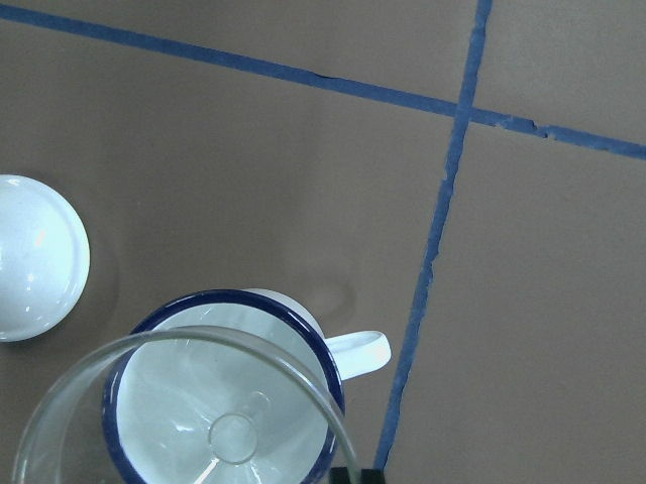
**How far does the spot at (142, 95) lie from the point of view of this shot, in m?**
0.312 m.

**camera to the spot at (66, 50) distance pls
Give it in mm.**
313 mm.

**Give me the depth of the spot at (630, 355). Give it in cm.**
30.8 cm.

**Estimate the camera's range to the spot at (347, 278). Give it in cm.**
31.0 cm.

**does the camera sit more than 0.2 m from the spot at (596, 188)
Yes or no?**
Yes.

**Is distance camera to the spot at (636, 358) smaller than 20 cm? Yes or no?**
No.

